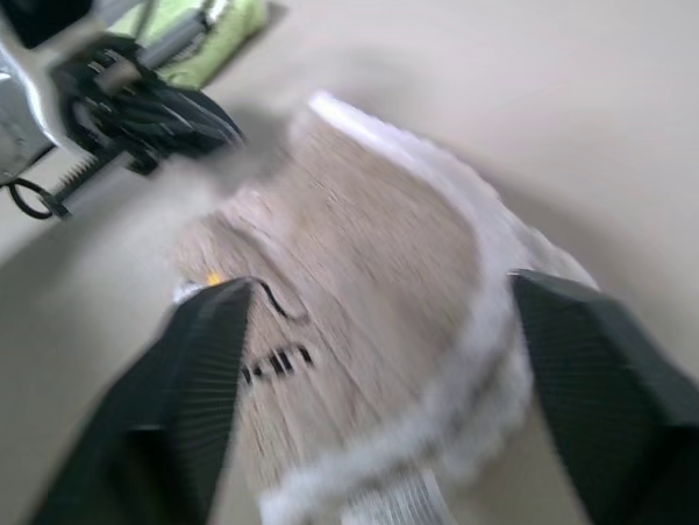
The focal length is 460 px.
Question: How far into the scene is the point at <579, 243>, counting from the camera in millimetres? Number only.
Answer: 162

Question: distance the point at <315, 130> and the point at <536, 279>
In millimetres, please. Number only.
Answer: 185

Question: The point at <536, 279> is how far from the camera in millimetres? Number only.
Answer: 96

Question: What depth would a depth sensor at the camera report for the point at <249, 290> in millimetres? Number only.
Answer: 103

